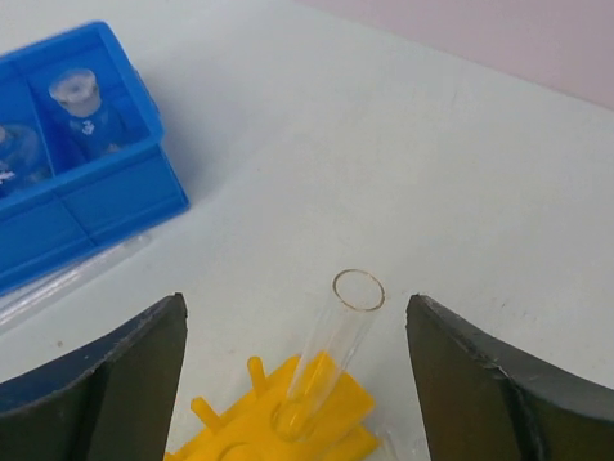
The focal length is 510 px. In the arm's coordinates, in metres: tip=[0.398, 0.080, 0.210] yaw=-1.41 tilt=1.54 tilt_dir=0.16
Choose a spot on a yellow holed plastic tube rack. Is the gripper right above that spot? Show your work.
Yellow holed plastic tube rack: pixel (263, 459)
Spot straight below the gripper: (317, 429)
Offset right in the image ≈ -0.026 m
Offset up in the image ≈ -0.014 m
Image right, in the arm's axes = (cos(yaw), sin(yaw)) = (cos(-1.41), sin(-1.41)) = (0.160, -0.987)
Image up, in the arm's axes = (-sin(yaw), cos(yaw)) = (0.987, 0.160)
Move = offset right · image right + offset up · image up = -0.026 · (0.160, -0.987) + (-0.014) · (0.987, 0.160) = (-0.018, 0.023) m
New position = tip + move = (0.398, 0.080) + (-0.018, 0.023) = (0.380, 0.103) m
Distance to move = √((-0.018)² + 0.023²) = 0.029 m
Lined up (within 0.02 m)? 0.029 ≥ 0.02, so no
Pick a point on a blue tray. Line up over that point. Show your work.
Blue tray: pixel (0, 245)
Spot straight below the gripper: (317, 429)
Offset right in the image ≈ -0.236 m
Offset up in the image ≈ 0.152 m
Image right, in the arm's axes = (cos(yaw), sin(yaw)) = (cos(-1.41), sin(-1.41)) = (0.160, -0.987)
Image up, in the arm's axes = (-sin(yaw), cos(yaw)) = (0.987, 0.160)
Move = offset right · image right + offset up · image up = -0.236 · (0.160, -0.987) + 0.152 · (0.987, 0.160) = (0.112, 0.257) m
New position = tip + move = (0.398, 0.080) + (0.112, 0.257) = (0.510, 0.337) m
Distance to move = √(0.112² + 0.257²) = 0.280 m
Lined up already (within 0.02 m)? 0.280 ≥ 0.02, so no
